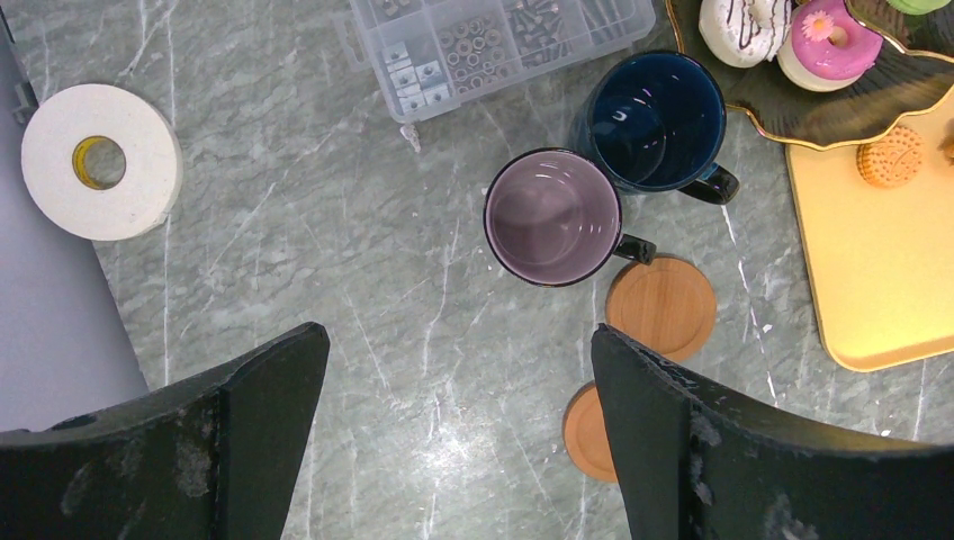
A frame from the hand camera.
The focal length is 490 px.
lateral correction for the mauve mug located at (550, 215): right
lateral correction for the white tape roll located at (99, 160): left
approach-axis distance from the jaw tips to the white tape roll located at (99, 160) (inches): 9
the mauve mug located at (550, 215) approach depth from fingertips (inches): 8
